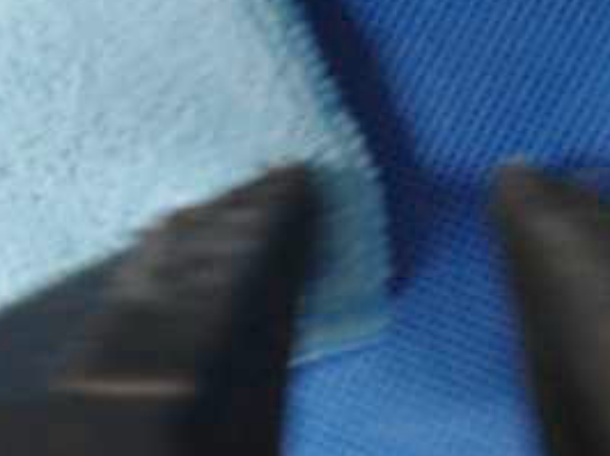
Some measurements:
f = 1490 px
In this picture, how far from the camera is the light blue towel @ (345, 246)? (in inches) 6.7 in
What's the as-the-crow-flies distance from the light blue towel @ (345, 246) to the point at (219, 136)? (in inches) 0.8 in
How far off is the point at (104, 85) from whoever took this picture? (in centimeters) 16.2 cm
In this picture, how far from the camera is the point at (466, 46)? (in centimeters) 16.2 cm
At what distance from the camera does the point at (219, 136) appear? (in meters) 0.164 m
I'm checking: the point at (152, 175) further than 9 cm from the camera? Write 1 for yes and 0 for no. 1
